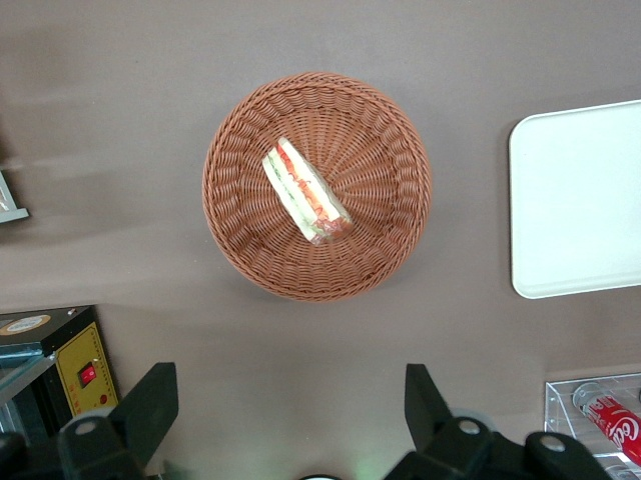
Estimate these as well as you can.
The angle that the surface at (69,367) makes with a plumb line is 4 deg.
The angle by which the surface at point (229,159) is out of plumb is 28 deg.
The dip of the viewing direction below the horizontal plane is 76 deg.
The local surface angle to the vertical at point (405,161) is 25 deg.
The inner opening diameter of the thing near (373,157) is 27.3 centimetres.
